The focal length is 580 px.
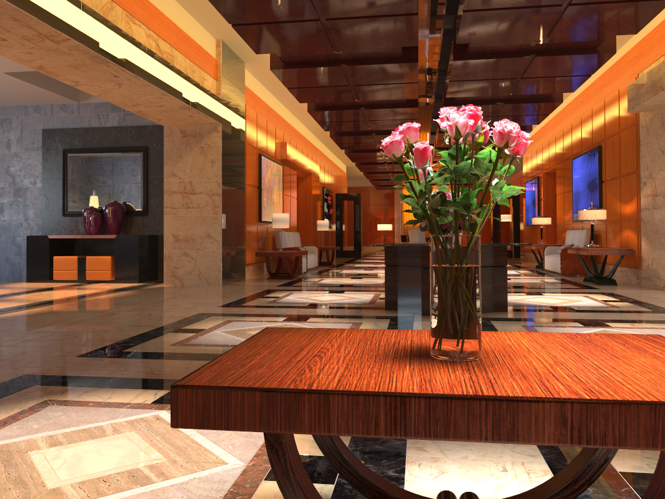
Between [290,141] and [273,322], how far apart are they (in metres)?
10.3

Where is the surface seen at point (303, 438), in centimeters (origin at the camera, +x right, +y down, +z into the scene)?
(-12, 86, 234)

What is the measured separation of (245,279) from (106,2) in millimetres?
6070

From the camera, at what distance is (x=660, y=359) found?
1.32 metres

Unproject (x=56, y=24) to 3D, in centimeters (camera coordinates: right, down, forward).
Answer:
(-254, -186, 530)

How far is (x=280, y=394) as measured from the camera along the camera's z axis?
108cm

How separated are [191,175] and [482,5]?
5640mm

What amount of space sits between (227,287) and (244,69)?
435 cm

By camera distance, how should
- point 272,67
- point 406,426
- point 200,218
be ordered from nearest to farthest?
point 406,426 → point 272,67 → point 200,218

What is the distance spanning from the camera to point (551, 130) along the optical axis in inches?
614

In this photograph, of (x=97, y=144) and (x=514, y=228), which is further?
(x=514, y=228)

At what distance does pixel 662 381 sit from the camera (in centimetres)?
113

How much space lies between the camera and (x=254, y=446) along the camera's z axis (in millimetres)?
2258

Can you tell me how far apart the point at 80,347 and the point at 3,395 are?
1322 mm

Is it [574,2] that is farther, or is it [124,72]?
[124,72]

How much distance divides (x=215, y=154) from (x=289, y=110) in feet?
19.4

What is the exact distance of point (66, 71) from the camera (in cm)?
662

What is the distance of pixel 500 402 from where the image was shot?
102 centimetres

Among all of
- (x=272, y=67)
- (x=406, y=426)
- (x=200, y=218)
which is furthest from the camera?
(x=200, y=218)

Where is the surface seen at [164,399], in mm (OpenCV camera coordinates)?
(-851, 875, 2917)

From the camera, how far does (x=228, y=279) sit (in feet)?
32.9

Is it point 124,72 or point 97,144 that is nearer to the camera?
point 124,72

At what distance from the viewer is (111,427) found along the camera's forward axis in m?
2.48
